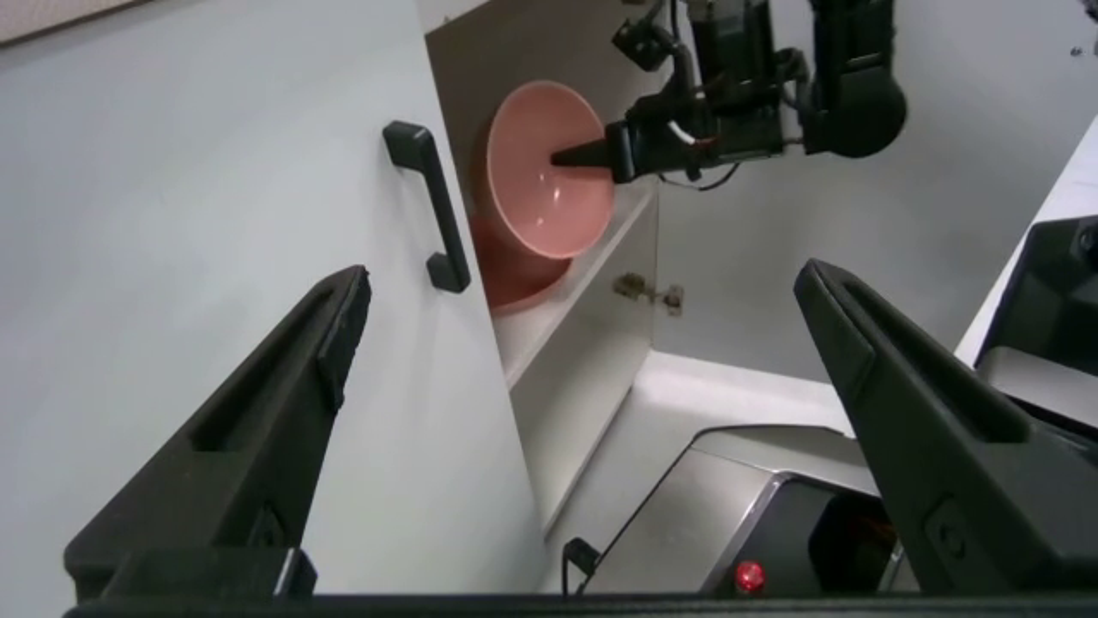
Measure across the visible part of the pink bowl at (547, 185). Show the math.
Actual span: about 14.7 cm
Opposite edges: (536, 254), (564, 86)
Apparent span = sqrt((564 - 536)^2 + (254 - 86)^2) = 170 px
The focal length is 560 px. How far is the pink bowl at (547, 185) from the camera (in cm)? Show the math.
Distance = focal length * actual span / apparent span = 560 * 14.7 / 170 = 48.4 cm
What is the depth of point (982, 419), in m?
0.09
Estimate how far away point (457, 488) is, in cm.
41.8
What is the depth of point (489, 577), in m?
0.51
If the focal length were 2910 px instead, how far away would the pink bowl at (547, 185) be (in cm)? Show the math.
Distance = focal length * actual span / apparent span = 2910 * 14.7 / 170 = 251.6 cm
